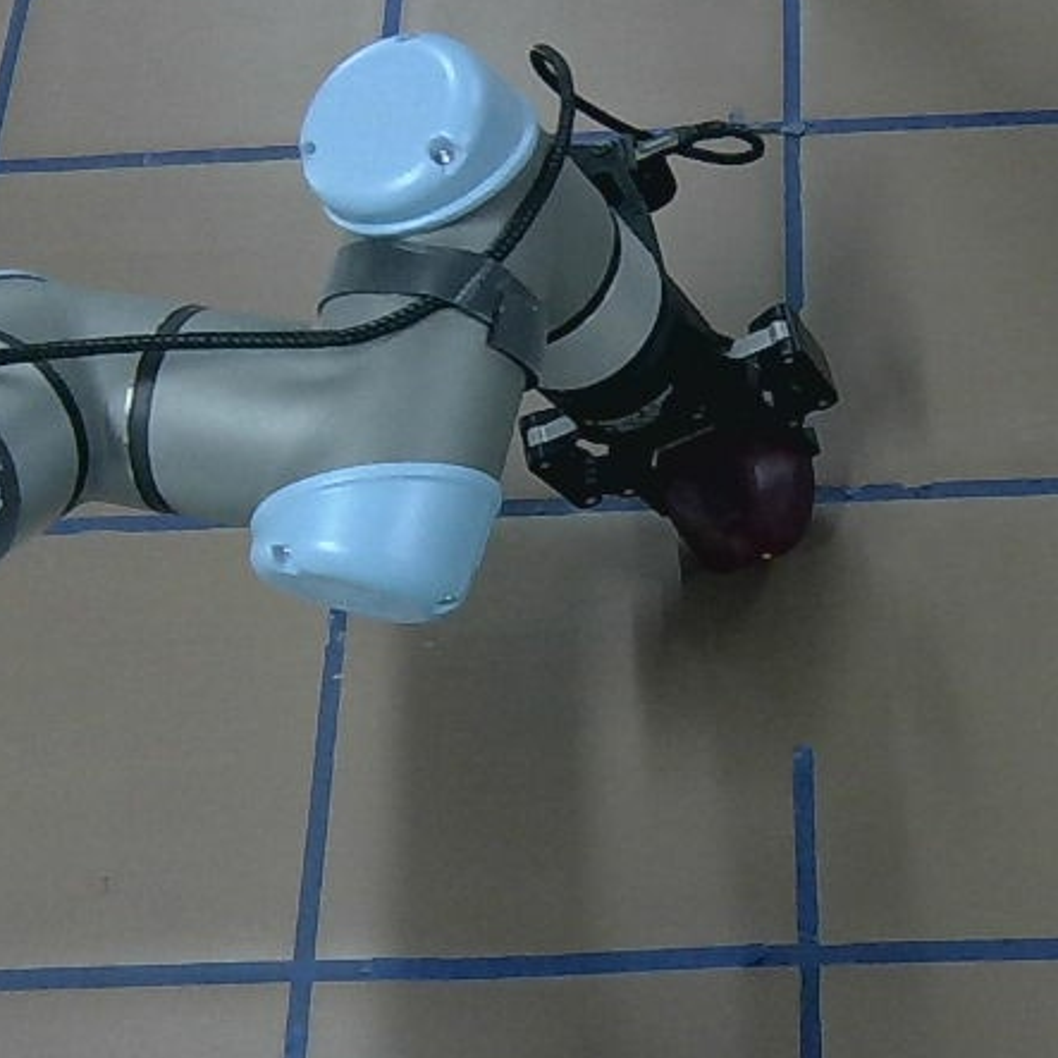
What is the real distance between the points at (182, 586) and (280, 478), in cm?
36.1
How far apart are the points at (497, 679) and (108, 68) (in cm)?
48.7
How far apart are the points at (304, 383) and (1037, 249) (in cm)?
50.4
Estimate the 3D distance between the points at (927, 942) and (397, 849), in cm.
26.1
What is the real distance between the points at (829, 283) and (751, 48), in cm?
16.9
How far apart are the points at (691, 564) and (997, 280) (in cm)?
24.0
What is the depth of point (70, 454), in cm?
54.3
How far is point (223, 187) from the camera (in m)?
0.987
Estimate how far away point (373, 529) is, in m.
0.540
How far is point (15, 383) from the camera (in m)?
0.526
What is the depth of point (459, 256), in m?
0.564
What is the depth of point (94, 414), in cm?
55.5
